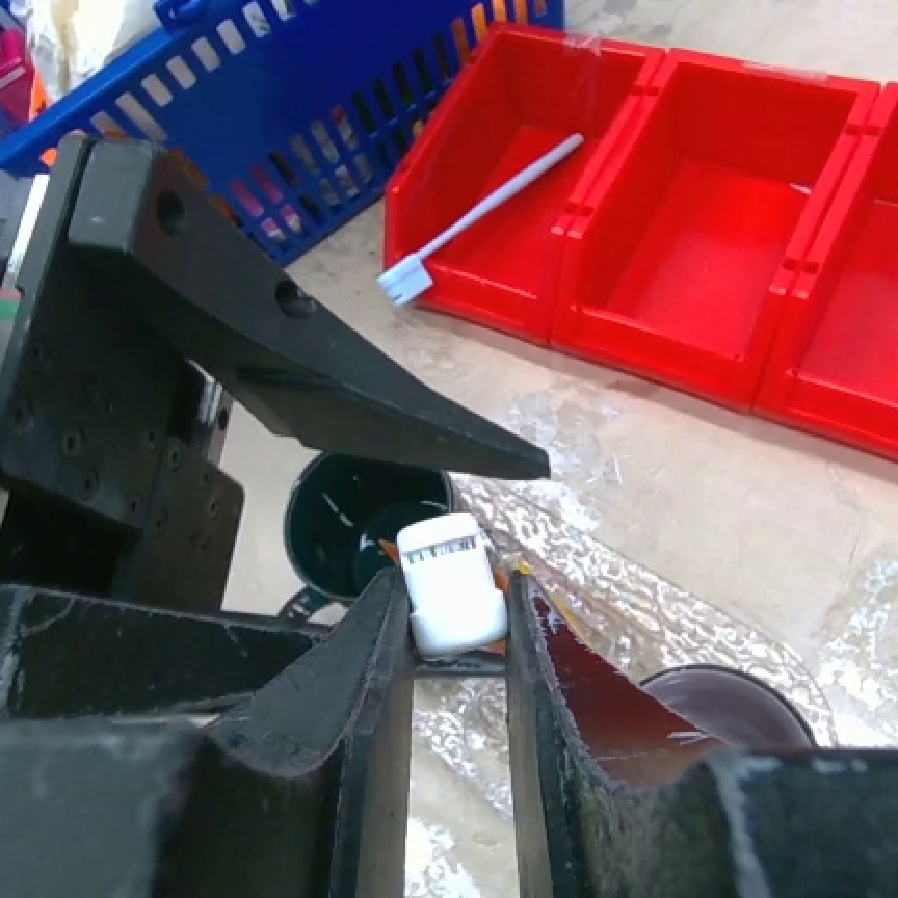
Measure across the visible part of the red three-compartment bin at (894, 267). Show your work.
True size: about 18.2 cm
Edges: (696, 391), (793, 73)
Size in pixels = sqrt((793 - 696)^2 + (391 - 73)^2) = 332 px
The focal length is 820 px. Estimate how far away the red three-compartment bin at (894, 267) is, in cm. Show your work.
Depth = focal length * true size / size in pixels = 820 * 18.2 / 332 = 45.0 cm
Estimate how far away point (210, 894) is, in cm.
4.2
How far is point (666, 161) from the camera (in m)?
0.506
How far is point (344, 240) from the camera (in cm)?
58.7
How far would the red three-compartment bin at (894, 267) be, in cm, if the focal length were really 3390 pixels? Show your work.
Depth = focal length * true size / size in pixels = 3390 * 18.2 / 332 = 185.8 cm
